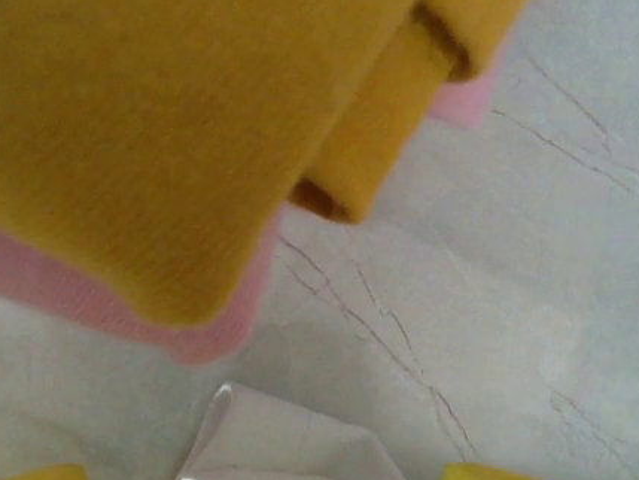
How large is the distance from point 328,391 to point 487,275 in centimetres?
3.8

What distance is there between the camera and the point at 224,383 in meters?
0.100

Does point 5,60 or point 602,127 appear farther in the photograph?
point 602,127

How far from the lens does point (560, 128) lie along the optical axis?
120 millimetres

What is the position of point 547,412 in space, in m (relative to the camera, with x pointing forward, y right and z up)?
(0.122, 0.046, -0.035)

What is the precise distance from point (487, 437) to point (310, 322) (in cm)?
4.5

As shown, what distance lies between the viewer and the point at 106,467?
0.094 m

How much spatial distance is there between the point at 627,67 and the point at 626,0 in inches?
0.50

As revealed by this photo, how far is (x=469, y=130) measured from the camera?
0.113 meters

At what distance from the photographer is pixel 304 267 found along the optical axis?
0.342 feet

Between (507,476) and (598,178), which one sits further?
(598,178)

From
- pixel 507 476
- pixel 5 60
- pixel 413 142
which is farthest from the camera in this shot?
pixel 413 142

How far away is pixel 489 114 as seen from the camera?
115 mm

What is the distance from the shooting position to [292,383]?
0.104m

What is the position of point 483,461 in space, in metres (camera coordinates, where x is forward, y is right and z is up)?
(0.118, 0.033, -0.044)

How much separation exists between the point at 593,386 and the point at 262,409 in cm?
7.1

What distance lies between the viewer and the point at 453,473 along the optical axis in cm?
8.8

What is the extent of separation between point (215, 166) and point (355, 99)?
1.4 centimetres

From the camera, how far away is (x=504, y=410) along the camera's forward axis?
0.390 ft

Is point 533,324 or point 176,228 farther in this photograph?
point 533,324

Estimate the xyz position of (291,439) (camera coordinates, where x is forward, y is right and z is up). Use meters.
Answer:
(0.103, -0.005, -0.036)

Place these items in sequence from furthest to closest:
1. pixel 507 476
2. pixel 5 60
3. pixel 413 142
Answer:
pixel 413 142
pixel 507 476
pixel 5 60

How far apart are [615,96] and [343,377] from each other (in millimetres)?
78
